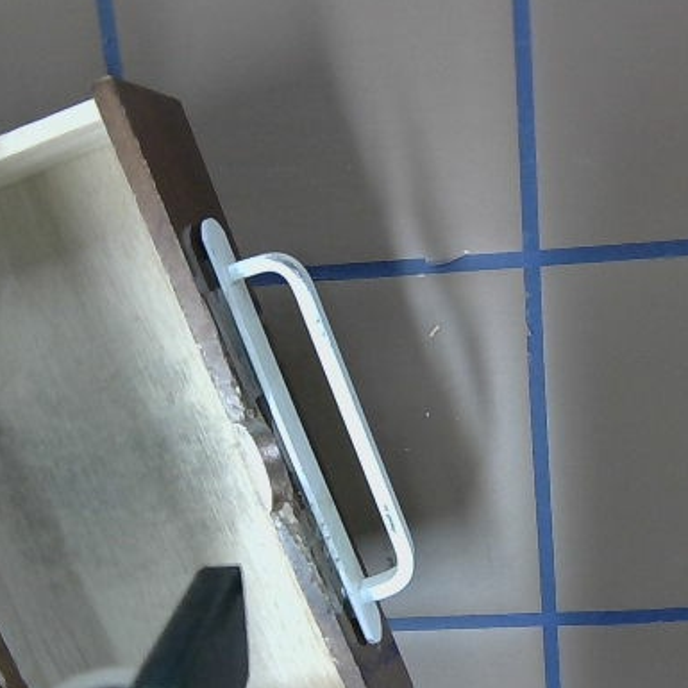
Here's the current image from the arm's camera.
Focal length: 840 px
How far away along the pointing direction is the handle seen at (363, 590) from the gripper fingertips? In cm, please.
20.3 centimeters
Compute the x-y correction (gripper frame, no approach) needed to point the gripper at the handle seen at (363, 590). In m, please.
0.049 meters left, 0.104 meters down
